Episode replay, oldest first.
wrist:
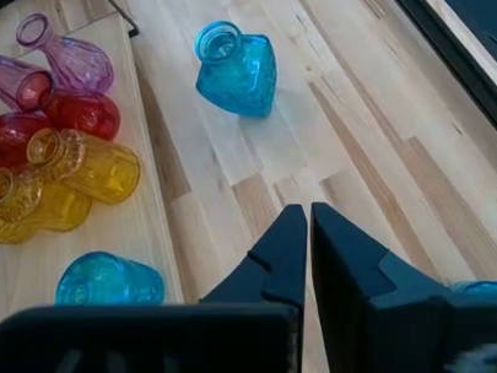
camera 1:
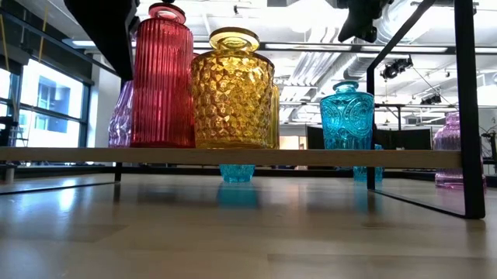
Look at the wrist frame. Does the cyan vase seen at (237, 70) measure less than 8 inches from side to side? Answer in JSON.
{"estimate": true}
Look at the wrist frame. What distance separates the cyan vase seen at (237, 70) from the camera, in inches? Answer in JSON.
{"estimate_in": 15.1}
